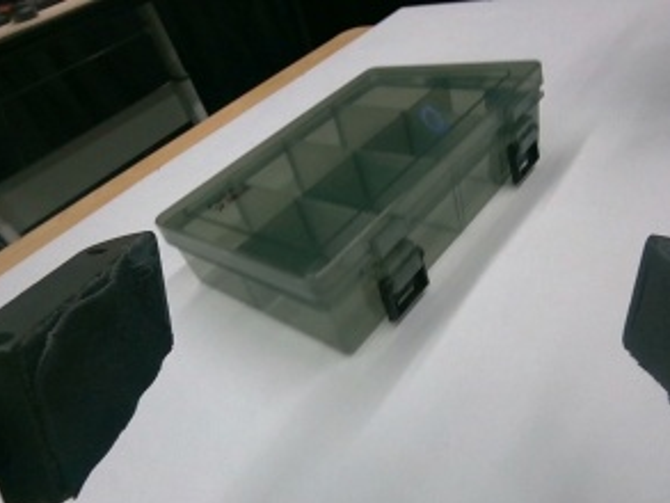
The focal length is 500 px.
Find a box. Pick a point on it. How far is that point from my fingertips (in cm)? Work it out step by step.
Where the fingertips would meet: pixel (405, 283), depth ≈ 11.2 cm
Box: pixel (447, 138), depth ≈ 24.6 cm
Forward = object depth - fingertip depth = 24.6 - 11.2 = 13.4 cm
Right of the fingertips ≈ 3.3 cm
Down from the fingertips ≈ -6.9 cm
Total distance = √(forward² + right² + down²) = √(13.4² + 3.3² + (-6.9)²) = 15.4 cm
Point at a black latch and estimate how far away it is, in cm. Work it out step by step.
Pixel: (403, 284)
Edge pixels: (403, 241), (403, 314)
Apparent size = 314 - 241 = 73 px
Physical size ≈ 3.4 cm
Distance = focal length · physical size / apparent size = 500 · 3.4 / 73 = 23.3 cm
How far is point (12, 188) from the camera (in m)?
1.47
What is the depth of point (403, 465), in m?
0.18
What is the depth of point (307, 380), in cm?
21.8
